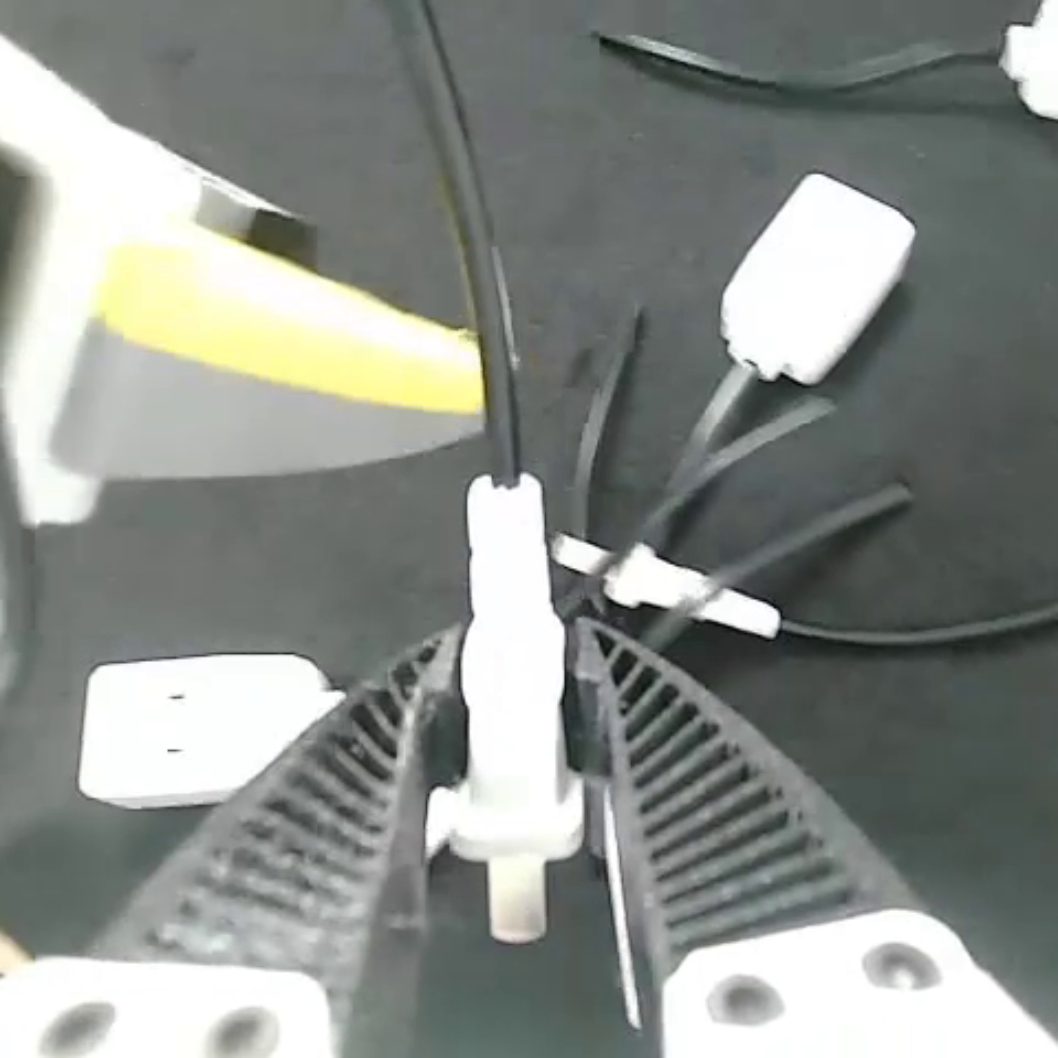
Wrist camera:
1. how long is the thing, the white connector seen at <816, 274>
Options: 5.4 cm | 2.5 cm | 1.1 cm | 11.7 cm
5.4 cm
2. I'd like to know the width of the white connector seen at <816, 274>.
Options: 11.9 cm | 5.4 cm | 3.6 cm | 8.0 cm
3.6 cm
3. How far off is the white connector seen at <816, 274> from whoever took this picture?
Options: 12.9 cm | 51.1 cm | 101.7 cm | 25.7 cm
25.7 cm
